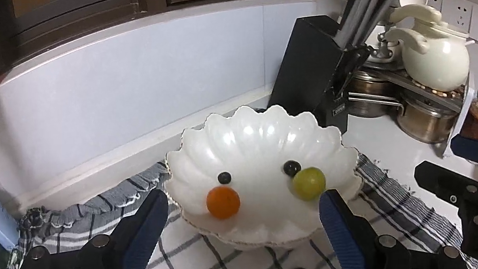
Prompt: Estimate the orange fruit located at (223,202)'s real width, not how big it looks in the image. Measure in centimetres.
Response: approx. 4.4 cm

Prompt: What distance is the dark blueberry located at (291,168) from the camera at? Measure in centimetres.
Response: approx. 37.5 cm

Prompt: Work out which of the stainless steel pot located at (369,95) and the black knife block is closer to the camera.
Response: the black knife block

